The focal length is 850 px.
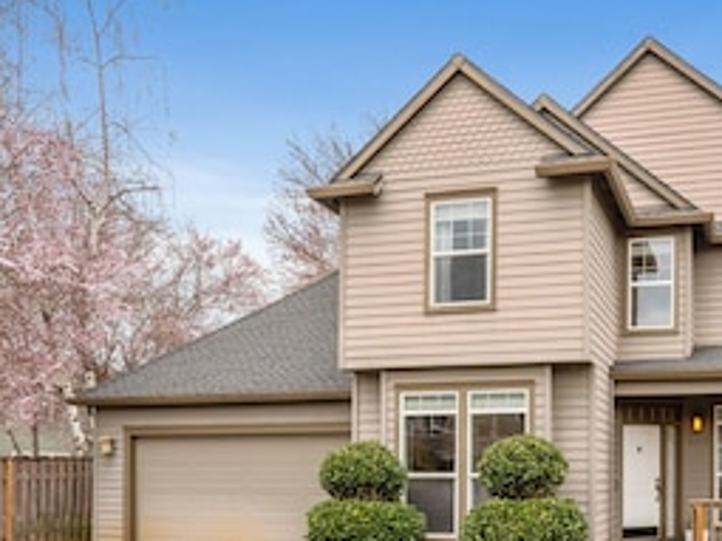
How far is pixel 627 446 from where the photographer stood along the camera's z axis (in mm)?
12421

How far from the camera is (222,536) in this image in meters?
14.1

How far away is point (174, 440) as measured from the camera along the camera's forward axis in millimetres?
14698

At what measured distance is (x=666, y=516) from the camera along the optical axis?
12.6 metres

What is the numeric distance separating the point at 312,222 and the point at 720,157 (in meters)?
17.7

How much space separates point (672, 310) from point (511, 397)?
123 inches

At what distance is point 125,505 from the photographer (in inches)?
584

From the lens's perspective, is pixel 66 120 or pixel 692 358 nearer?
pixel 692 358

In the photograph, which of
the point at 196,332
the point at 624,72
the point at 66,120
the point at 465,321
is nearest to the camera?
the point at 465,321

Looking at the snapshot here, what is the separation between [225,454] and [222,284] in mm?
13310

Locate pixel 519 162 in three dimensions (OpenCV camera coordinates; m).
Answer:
(2.13, -1.41, 11.25)

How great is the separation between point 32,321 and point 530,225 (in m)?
8.76

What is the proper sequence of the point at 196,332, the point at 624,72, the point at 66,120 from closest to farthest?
the point at 624,72 < the point at 66,120 < the point at 196,332

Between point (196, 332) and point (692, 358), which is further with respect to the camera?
point (196, 332)

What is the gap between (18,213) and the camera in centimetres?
1535

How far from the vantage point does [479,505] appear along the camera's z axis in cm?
1052

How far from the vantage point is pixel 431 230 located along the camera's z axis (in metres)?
11.7

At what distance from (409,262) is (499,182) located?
1.63 m

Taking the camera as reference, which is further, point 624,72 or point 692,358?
point 624,72

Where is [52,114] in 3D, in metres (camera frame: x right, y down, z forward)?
(-5.74, -2.89, 18.54)

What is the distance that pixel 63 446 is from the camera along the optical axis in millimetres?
32725

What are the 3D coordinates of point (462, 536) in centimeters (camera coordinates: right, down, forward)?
(128, 335, 1035)

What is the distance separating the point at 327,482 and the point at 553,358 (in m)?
3.35
